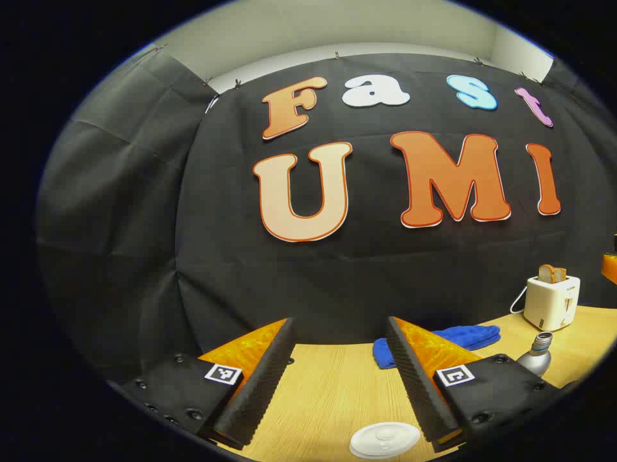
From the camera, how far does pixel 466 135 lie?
0.433m

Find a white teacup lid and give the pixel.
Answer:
(384, 440)

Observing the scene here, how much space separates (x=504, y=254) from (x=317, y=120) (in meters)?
0.785

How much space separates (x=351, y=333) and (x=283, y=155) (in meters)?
0.678

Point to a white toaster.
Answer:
[551, 300]

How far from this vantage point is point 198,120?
75.4 cm

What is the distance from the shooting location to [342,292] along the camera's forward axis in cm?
55.8

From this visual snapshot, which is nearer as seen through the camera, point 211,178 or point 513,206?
point 513,206

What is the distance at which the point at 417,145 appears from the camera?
477 mm

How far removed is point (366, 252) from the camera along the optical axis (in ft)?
1.768

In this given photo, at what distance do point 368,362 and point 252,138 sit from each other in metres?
0.925

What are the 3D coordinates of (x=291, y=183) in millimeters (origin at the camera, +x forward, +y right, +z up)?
(618, -55, 164)

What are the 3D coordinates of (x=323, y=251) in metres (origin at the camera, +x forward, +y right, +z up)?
(0.574, 0.042, -0.065)

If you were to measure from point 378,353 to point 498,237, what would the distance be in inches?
20.45

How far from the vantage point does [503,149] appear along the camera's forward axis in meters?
0.384

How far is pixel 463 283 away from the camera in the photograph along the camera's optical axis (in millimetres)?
450

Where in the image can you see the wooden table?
[326, 391]

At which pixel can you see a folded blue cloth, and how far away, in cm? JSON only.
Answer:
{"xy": [467, 337], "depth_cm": 34.9}

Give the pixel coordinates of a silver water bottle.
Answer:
(535, 356)

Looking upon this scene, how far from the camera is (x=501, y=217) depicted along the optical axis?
395mm

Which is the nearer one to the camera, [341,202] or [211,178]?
[341,202]
